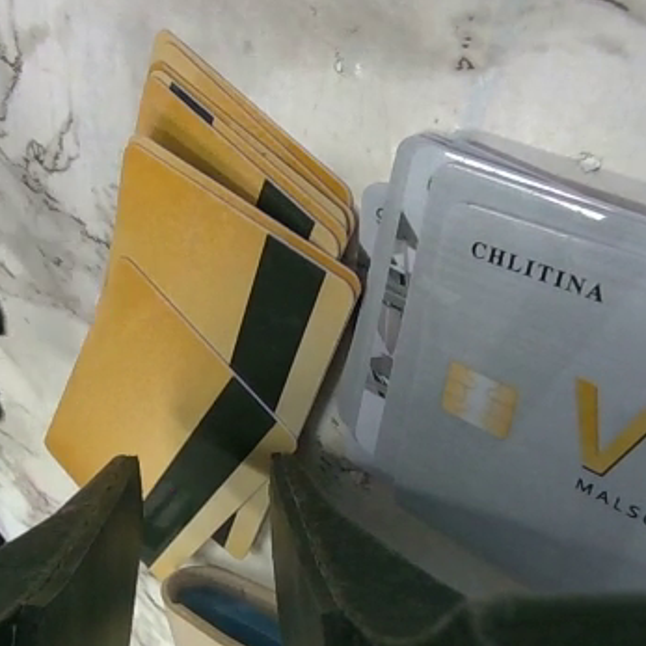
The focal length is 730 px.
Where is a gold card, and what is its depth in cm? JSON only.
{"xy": [151, 395], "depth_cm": 16.8}
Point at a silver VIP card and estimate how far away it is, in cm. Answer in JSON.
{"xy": [604, 416], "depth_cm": 9.2}
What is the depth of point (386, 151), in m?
0.110
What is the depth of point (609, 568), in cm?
9.9
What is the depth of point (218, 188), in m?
0.130
